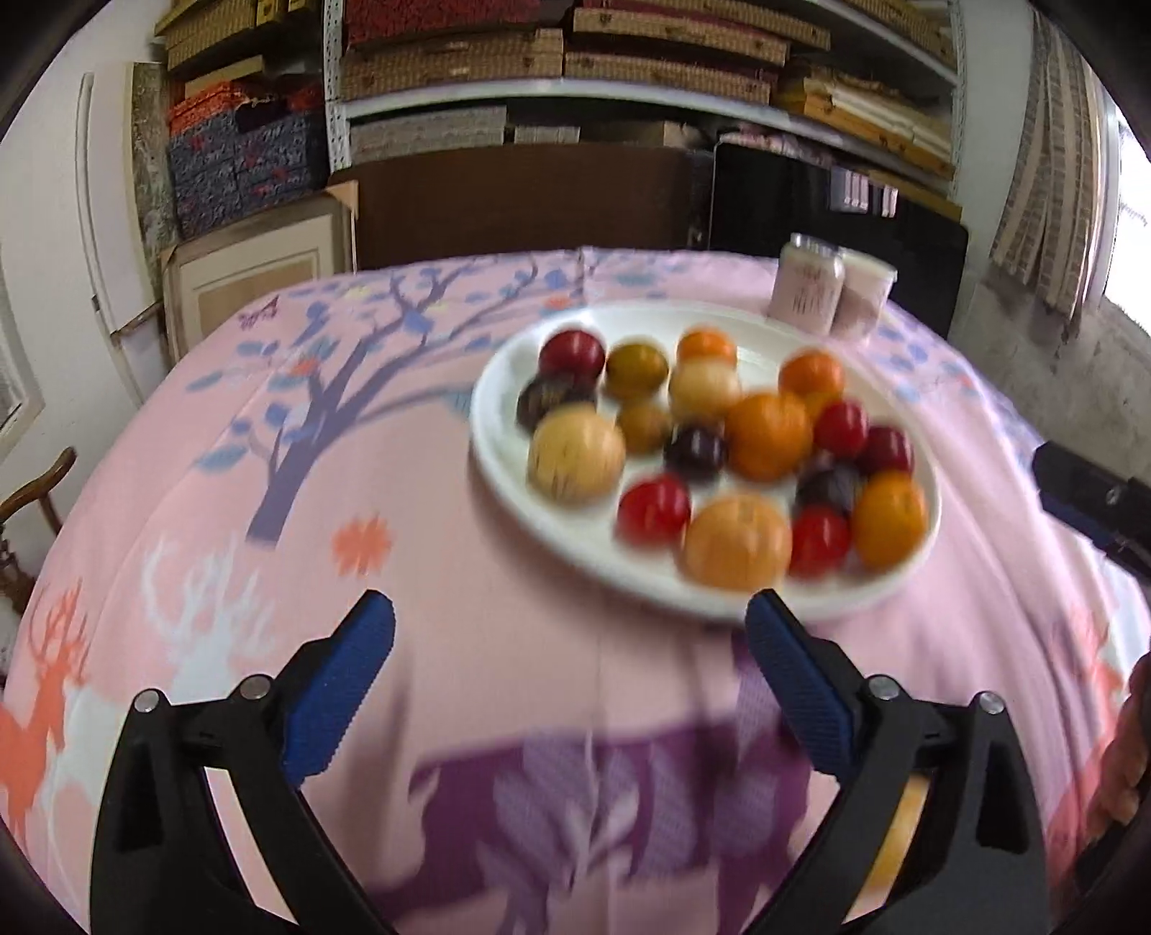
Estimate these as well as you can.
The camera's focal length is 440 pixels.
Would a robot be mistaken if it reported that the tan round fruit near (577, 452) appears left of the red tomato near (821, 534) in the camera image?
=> no
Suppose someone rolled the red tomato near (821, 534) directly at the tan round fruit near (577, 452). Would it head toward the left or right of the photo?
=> left
